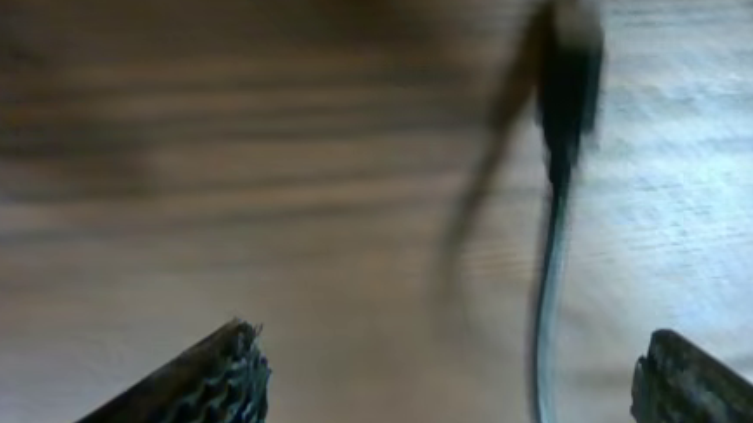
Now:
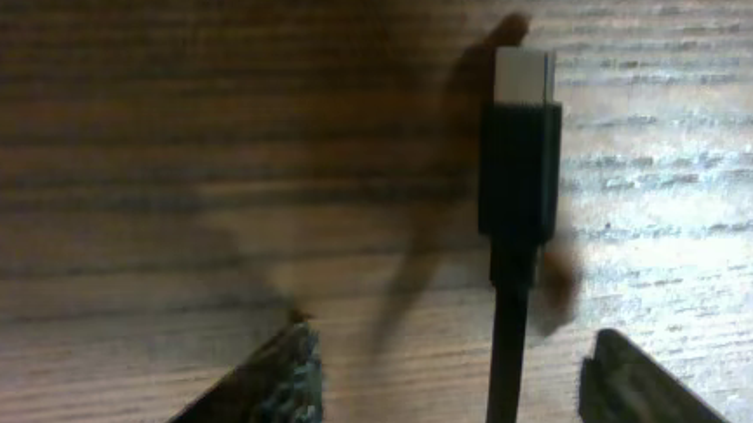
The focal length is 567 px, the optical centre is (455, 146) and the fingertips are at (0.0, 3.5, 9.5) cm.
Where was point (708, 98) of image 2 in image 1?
[700, 37]
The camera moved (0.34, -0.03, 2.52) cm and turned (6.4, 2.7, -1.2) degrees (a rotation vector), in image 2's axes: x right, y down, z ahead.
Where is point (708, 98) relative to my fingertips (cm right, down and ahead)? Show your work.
Match in image 1: (700, 37)
Lens distortion: small
With the camera's turn undone = (700, 37) rotated by (-6.4, -2.7, 1.2) degrees = (667, 108)
Shift in x = 667 - 708 = -41 px
Pixels from centre = 667 - 455 = 212 px
Depth = (focal length * move right - pixels from centre * move ahead) / shift = (567 * 0.34 - 212 * 2.52) / (-41) = (192.78 - 534.24) / (-41) = -341.46 / (-41) = 8.3 cm
Right of the camera = (x - centre x) * depth / focal length = (708 - 455) * 8.3 / 567 = 3.7 cm
Down from the camera = (y - centre y) * depth / focal length = (98 - 146) * 8.3 / 567 = -0.7 cm
Offset = (right, down, depth) - fingertips = (3.7, -0.7, 8.3) - (0.0, 3.5, 9.5) = (3.7, -4.2, -1.2) cm
Would closing now pinch that exact spot? no
